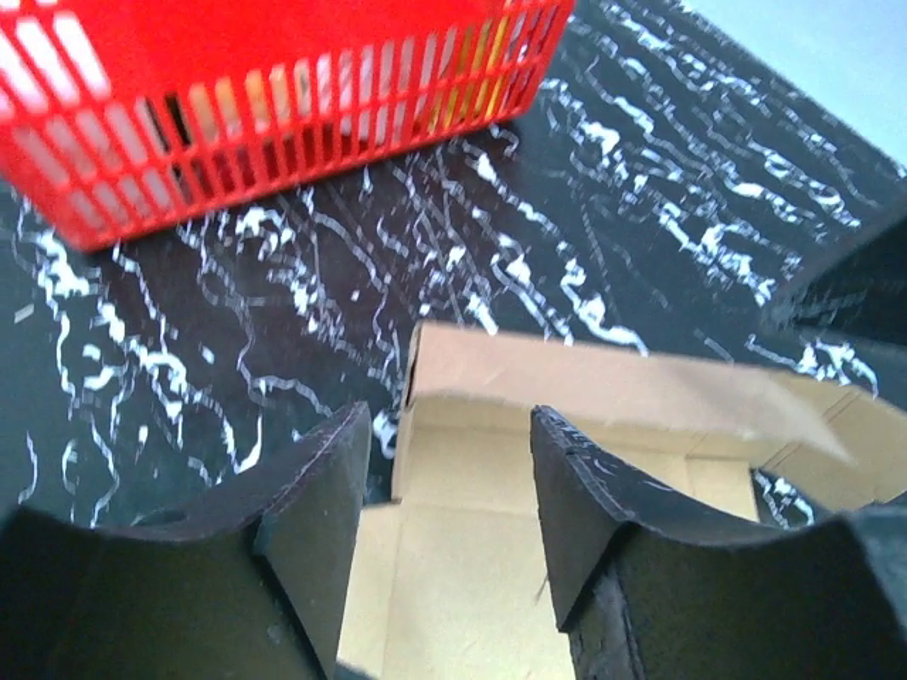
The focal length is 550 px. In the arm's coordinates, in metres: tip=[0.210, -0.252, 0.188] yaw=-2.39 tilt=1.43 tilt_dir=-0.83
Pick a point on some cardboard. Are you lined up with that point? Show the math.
Cardboard: pixel (448, 601)
Where the gripper would land if lowered straight down: (410, 556)
Error right in the picture ≈ 0.022 m
Error up in the picture ≈ -0.022 m
Picture right, in the arm's axes = (cos(yaw), sin(yaw)) = (cos(-2.39), sin(-2.39)) = (-0.731, -0.683)
Picture up, in the arm's axes = (-sin(yaw), cos(yaw)) = (0.683, -0.731)
Move = error right × picture right + error up × picture up = 0.022 × (-0.731, -0.683) + (-0.022) × (0.683, -0.731) = (-0.031, 0.001) m
Target = tip + move = (0.210, -0.252) + (-0.031, 0.001) = (0.179, -0.251) m
Length of the move = √((-0.031)² + 0.001²) = 0.031 m
Lined up (within 0.02 m)? 0.031 ≥ 0.02, so no
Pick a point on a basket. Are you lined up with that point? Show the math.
Basket: pixel (152, 114)
Where the gripper would land if lowered straight down: (410, 556)
Error right in the picture ≈ -0.164 m
Error up in the picture ≈ 0.212 m
Picture right, in the arm's axes = (cos(yaw), sin(yaw)) = (cos(-2.39), sin(-2.39)) = (-0.731, -0.683)
Picture up, in the arm's axes = (-sin(yaw), cos(yaw)) = (0.683, -0.731)
Move = error right × picture right + error up × picture up = -0.164 × (-0.731, -0.683) + 0.212 × (0.683, -0.731) = (0.265, -0.043) m
Target = tip + move = (0.210, -0.252) + (0.265, -0.043) = (0.475, -0.295) m
Length of the move = √(0.265² + (-0.043)²) = 0.268 m
Lined up (within 0.02 m)? 0.268 ≥ 0.02, so no
